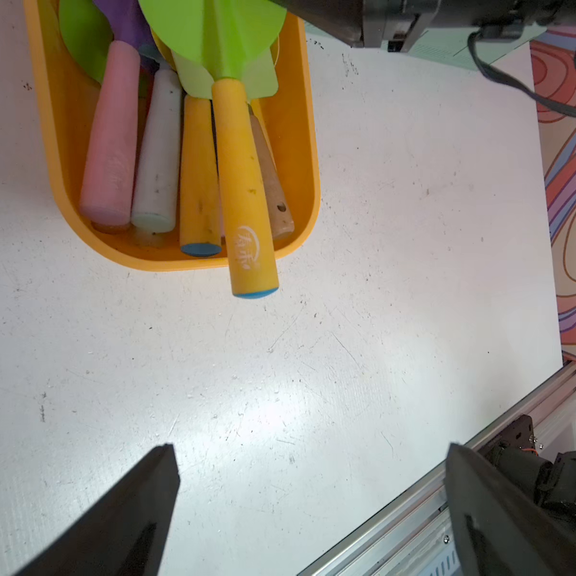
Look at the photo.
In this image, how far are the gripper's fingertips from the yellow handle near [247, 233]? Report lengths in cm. approx 9.8 cm
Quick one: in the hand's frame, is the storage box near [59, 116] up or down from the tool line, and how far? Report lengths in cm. 8.5 cm up.
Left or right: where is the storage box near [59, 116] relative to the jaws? Left!
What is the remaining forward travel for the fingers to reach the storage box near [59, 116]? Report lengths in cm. Roughly 13.2 cm.
